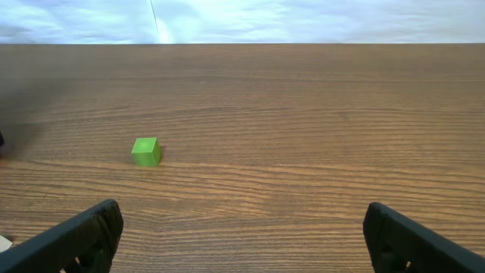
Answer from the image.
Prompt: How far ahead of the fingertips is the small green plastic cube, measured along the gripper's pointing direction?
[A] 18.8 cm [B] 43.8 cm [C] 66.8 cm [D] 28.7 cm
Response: [A] 18.8 cm

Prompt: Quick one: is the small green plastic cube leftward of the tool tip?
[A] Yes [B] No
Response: [A] Yes

